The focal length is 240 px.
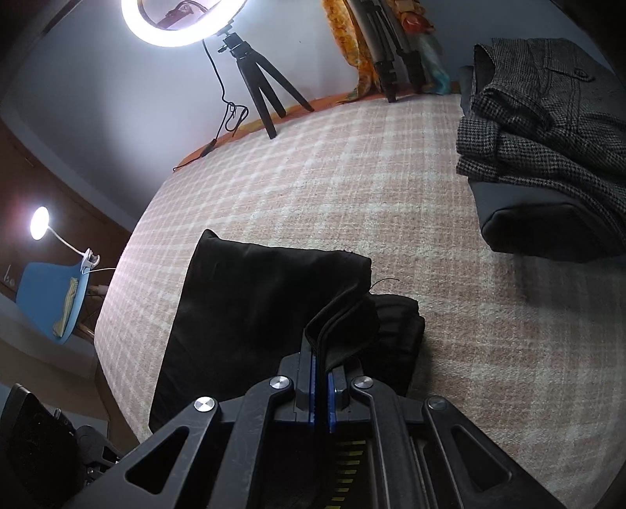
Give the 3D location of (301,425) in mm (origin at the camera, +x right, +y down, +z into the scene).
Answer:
(-4, 48, 64)

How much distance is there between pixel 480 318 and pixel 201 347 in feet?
0.751

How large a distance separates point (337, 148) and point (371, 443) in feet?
0.930

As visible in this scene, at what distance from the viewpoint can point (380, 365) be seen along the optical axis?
11.4 centimetres

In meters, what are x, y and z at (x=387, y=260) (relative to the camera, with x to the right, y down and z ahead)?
(0.053, -0.006, 0.171)

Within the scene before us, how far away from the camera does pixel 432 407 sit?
0.062 meters

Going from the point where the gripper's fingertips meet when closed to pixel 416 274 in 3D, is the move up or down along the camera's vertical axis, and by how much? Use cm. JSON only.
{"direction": "up", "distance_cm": 3.3}

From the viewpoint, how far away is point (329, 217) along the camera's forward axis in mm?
216

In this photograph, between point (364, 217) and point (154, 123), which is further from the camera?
point (154, 123)

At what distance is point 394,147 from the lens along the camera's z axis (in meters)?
0.223

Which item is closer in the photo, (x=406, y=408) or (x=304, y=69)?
(x=406, y=408)

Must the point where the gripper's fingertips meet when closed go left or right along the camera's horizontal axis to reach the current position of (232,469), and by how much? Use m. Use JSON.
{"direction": "left", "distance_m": 0.021}

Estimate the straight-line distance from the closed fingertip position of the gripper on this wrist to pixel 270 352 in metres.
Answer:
0.055

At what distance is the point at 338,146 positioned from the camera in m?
0.262

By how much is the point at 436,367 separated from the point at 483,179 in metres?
0.123

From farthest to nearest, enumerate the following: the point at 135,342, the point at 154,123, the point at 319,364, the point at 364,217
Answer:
the point at 154,123, the point at 135,342, the point at 364,217, the point at 319,364

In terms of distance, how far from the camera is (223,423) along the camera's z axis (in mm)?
62

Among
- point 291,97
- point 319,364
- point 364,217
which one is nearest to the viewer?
point 319,364

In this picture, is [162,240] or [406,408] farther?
[162,240]

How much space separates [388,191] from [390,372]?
15.1 cm

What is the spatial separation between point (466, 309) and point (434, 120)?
222 millimetres

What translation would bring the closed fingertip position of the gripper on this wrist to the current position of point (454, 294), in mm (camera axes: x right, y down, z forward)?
(91, -20, 10)

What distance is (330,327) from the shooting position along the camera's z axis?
10.6cm

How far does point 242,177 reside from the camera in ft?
1.087

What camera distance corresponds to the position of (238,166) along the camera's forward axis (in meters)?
0.360

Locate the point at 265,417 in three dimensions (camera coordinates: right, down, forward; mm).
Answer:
(-15, 44, 60)

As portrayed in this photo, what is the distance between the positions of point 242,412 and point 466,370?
12.6 centimetres
